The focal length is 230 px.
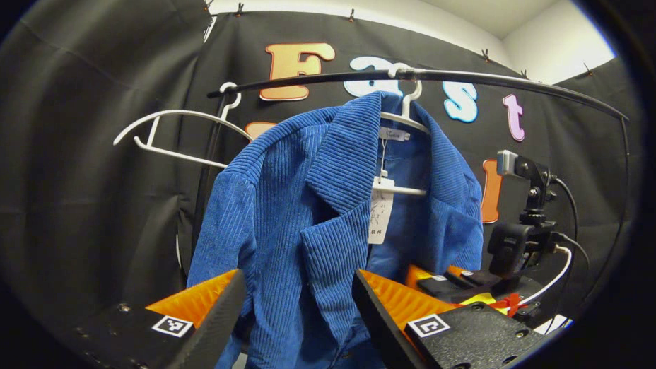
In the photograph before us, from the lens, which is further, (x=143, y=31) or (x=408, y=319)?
(x=143, y=31)

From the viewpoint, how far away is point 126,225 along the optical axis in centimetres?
48.9

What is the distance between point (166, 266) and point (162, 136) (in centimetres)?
58.4

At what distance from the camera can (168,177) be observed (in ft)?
2.31

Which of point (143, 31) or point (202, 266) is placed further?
point (143, 31)

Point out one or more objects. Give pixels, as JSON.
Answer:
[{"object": "black rail", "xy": [487, 81]}, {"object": "empty white hanger", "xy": [169, 134]}]

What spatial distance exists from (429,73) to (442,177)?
159mm

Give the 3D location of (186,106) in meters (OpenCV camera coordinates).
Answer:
(-0.578, -0.358, 0.743)

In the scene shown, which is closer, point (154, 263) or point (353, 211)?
point (353, 211)

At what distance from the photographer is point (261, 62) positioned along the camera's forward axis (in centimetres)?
79.0

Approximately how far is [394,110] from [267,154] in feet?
0.58

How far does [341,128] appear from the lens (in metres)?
0.21

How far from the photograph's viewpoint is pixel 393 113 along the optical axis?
0.28m

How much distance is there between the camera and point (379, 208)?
0.916 ft

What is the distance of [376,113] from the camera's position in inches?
8.48

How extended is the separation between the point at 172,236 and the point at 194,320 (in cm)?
85.5

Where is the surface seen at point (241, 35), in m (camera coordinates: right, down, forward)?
(-0.375, -0.763, 0.758)

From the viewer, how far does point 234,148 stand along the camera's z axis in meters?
0.76
